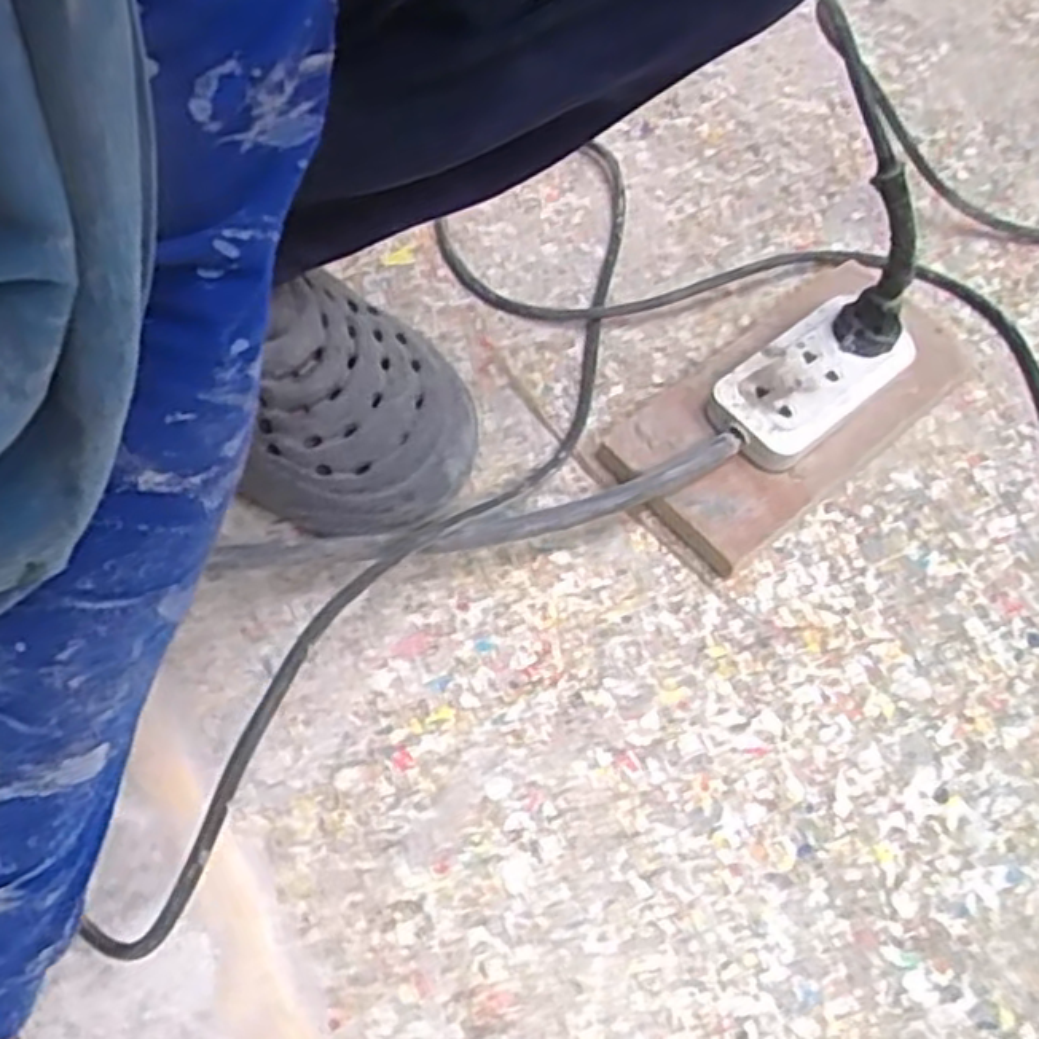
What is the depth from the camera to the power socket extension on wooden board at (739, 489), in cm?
56.2
